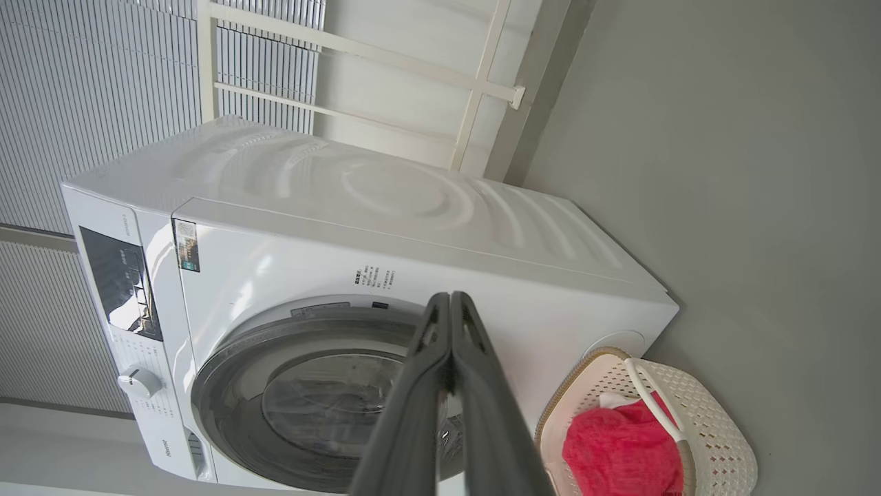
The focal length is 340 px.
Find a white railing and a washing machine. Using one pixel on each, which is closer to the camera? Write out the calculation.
White railing: pixel (506, 91), depth ≈ 119.2 cm
Washing machine: pixel (273, 240), depth ≈ 39.1 cm
Compare the depths: 39.1 < 119.2
Answer: washing machine
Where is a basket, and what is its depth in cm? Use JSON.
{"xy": [720, 469], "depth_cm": 34.5}
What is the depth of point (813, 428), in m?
0.336
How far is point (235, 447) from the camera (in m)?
0.523
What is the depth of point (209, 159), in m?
0.511
